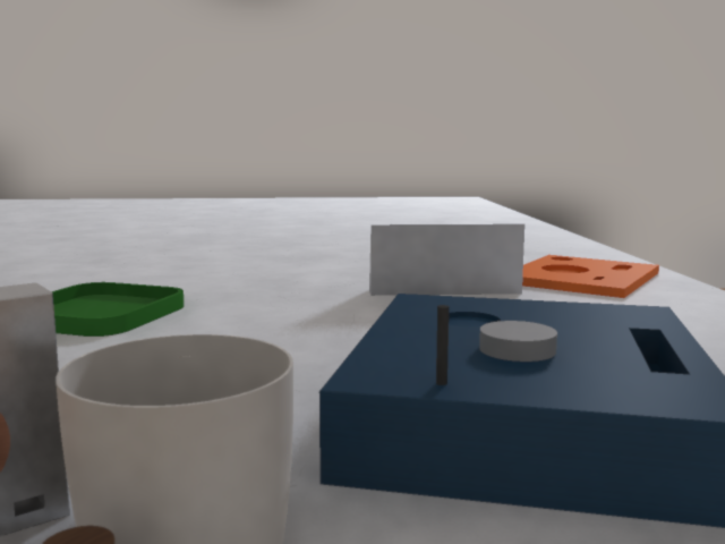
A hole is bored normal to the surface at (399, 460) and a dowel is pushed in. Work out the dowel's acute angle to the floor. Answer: around 0 degrees
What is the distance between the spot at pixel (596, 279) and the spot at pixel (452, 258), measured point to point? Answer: around 15.4 centimetres
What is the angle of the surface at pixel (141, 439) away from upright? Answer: around 1 degree
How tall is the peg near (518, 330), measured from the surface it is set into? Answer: around 1.0 centimetres
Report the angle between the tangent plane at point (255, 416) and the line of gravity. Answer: around 1 degree
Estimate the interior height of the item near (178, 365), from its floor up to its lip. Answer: around 6.0 centimetres
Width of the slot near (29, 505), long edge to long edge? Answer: around 0.6 centimetres
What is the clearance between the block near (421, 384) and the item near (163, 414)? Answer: around 2.3 centimetres
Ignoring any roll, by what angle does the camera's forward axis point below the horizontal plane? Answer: around 11 degrees
